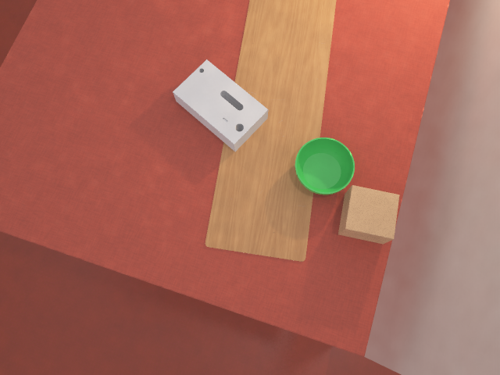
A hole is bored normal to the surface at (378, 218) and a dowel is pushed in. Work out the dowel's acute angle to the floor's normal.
0°
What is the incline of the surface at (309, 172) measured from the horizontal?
0°
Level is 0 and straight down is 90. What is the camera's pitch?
75°
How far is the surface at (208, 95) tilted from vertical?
90°
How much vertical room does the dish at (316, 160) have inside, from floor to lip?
38 millimeters
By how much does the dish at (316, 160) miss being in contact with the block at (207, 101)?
105 millimeters
